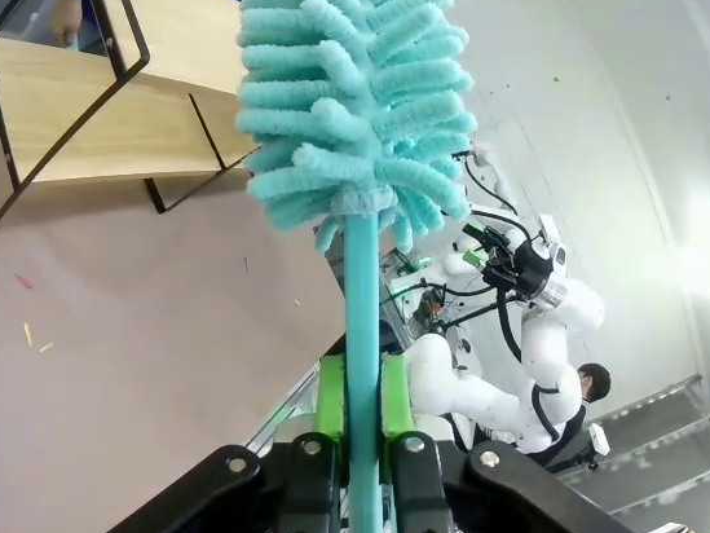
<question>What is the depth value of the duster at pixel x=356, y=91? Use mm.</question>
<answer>119 millimetres</answer>
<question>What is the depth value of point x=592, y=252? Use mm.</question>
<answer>3492 millimetres</answer>
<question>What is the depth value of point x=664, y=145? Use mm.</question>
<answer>2689 millimetres</answer>
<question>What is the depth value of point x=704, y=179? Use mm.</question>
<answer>2271 millimetres</answer>
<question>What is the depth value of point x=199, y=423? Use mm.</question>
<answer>696 millimetres</answer>
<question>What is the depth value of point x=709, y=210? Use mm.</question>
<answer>2343 millimetres</answer>
